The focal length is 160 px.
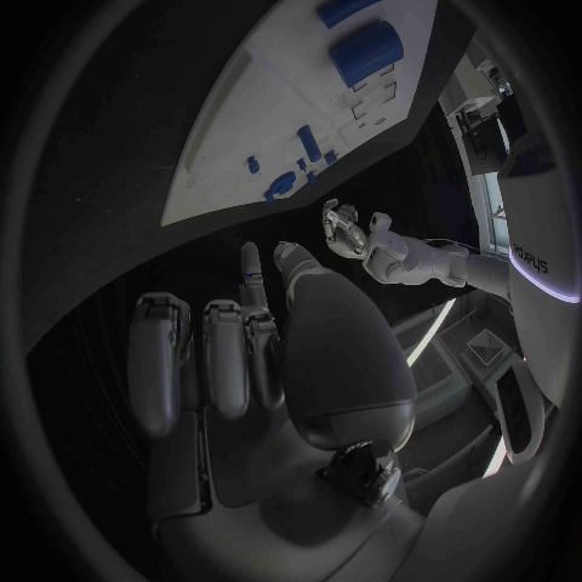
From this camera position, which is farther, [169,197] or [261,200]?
[261,200]

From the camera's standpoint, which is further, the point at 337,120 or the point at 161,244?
the point at 161,244

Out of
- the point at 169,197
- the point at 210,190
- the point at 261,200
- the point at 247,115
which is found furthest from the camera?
the point at 261,200

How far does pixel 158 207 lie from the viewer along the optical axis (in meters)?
0.169

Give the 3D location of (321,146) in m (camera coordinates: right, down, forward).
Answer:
(0.063, -0.208, 0.247)

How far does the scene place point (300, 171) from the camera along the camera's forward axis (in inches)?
13.21

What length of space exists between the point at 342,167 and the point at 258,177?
0.357 m

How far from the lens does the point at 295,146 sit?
199mm

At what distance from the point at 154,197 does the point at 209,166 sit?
0.263 feet

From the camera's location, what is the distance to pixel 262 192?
0.332m

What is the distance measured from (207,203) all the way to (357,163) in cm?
51.7

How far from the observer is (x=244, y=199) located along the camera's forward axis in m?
0.313

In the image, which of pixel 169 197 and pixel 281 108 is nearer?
pixel 281 108

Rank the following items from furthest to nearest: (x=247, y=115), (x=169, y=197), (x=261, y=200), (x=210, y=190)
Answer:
(x=261, y=200), (x=210, y=190), (x=169, y=197), (x=247, y=115)

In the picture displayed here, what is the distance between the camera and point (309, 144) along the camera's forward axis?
169mm

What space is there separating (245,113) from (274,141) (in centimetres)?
6.8

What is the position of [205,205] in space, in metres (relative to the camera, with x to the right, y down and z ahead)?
(-0.135, -0.113, 0.237)

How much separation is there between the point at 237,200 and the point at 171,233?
5.41 inches

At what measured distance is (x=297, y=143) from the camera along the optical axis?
19.4 cm

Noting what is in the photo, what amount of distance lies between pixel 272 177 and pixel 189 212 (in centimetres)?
16.5

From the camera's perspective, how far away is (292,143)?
18.9cm

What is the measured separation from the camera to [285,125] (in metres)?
0.146

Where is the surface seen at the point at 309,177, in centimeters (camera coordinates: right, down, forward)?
(5.8, -22.8, 37.3)
